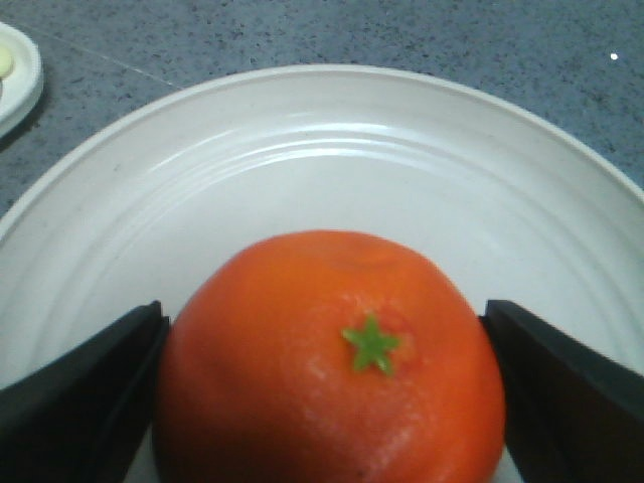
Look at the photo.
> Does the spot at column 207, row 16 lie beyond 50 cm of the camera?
no
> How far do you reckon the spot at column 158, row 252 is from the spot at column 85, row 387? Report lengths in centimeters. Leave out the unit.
7.8
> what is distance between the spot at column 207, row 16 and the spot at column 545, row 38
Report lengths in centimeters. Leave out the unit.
16.2
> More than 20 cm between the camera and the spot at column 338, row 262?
no
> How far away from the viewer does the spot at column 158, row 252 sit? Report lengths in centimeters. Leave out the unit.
15.0
